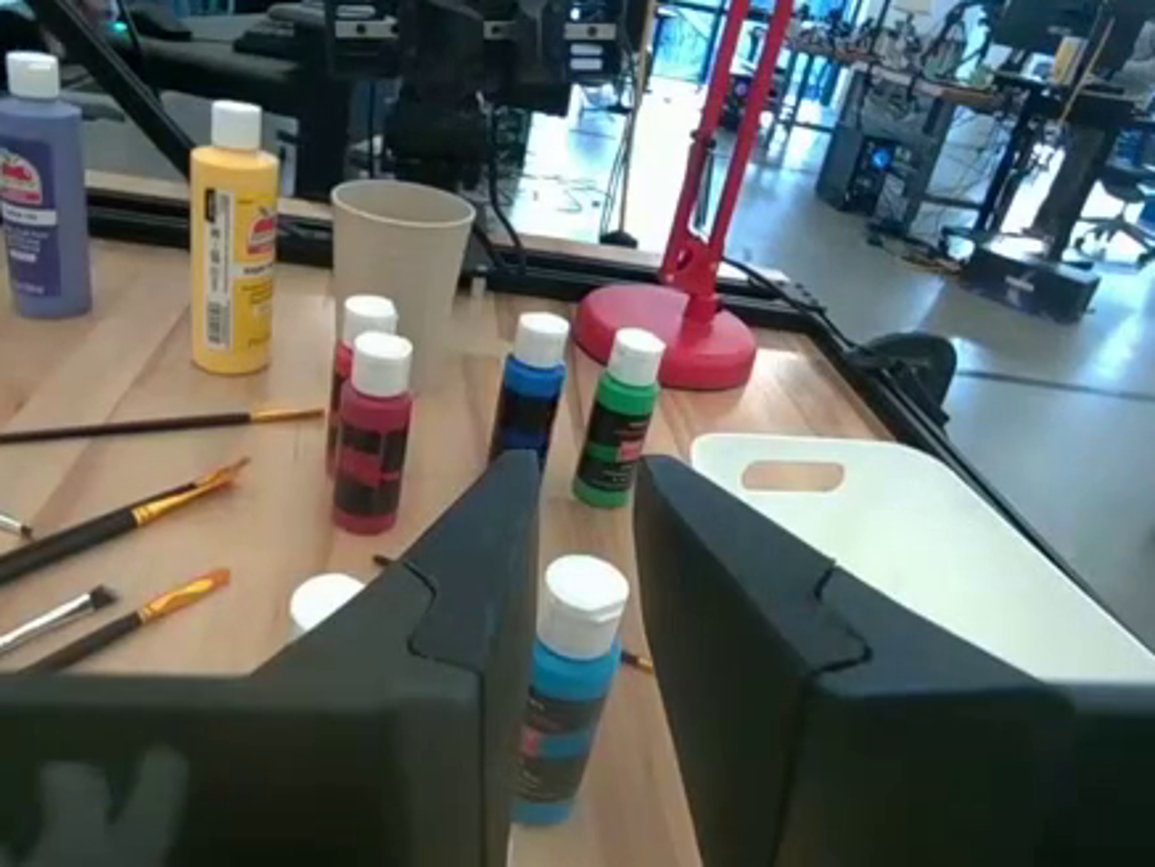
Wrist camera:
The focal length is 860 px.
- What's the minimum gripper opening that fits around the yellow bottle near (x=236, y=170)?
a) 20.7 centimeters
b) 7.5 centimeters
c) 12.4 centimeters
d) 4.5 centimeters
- d)
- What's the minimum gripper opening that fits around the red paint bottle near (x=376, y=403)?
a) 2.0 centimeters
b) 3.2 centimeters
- b)
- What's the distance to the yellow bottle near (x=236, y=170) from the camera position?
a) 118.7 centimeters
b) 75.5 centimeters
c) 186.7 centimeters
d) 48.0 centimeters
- d)
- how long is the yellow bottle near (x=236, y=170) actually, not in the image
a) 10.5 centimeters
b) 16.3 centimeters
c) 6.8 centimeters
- b)
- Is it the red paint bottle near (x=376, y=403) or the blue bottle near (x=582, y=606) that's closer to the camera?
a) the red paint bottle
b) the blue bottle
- b)
